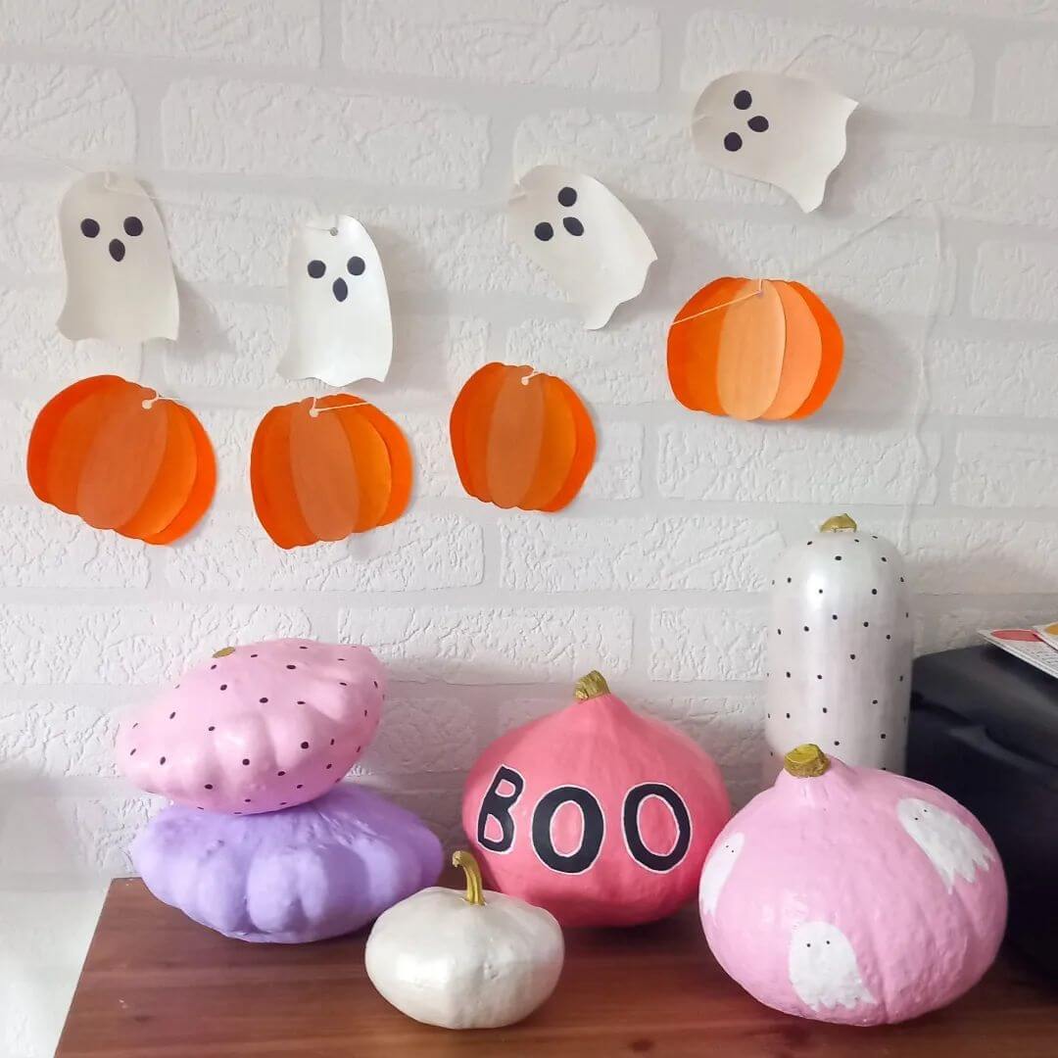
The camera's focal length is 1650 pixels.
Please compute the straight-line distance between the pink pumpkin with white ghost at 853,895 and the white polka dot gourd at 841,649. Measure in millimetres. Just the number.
202
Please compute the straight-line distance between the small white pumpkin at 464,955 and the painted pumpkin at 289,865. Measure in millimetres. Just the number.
141
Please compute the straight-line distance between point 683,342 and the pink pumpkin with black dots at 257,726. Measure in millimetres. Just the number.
408
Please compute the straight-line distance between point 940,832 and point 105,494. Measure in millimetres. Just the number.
590
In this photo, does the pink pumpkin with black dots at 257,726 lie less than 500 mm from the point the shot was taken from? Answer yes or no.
No
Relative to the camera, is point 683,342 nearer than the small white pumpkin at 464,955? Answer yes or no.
No
